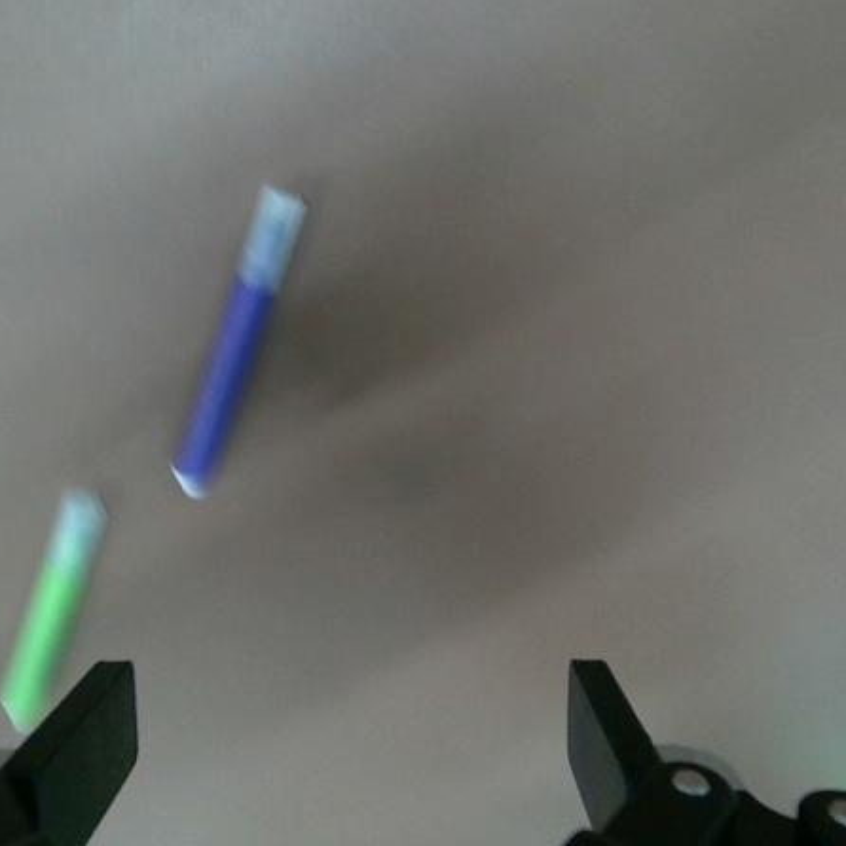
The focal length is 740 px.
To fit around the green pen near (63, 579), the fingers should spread 2.3 cm.
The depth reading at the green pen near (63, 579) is 33.3 cm.
